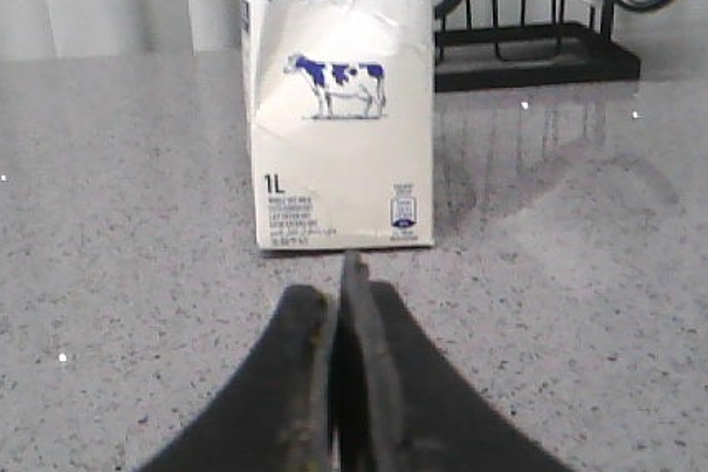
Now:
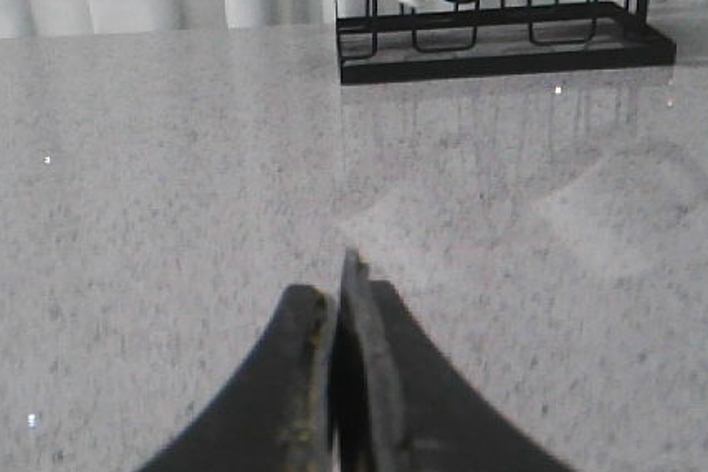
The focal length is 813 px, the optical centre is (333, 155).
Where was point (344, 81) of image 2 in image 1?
hidden
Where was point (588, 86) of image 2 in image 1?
[554, 101]
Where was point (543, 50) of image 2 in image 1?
[510, 66]
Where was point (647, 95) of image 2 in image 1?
[613, 107]
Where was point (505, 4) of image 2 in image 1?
[471, 23]
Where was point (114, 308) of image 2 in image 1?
[67, 322]
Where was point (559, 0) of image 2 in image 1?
[525, 19]
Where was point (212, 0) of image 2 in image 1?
[178, 23]
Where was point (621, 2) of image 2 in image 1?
[585, 20]
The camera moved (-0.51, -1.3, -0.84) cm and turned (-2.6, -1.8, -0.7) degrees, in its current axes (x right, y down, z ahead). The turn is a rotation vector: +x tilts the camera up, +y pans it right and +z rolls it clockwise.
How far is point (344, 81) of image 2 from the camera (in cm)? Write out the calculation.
In image 1: hidden, so can't triangulate
Depth ≈ 56.2 cm
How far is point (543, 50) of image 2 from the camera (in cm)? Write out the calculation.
In image 1: (510, 66)
Lens distortion: small
Without the rotation = (510, 66) rotated by (2.6, 1.8, 0.7) degrees = (539, 30)
Disparity in y = 30 - 50 = -20 px
Pixels from centre = 30 - 155 = -125 px
Depth = (focal length * move down - pixels from centre * move ahead) / disparity = (813 * (-1.3) - (-125) * (-0.84)) / (-20) = (-1056.9 - 105) / (-20) = -1161.9 / (-20) = 58.1 cm
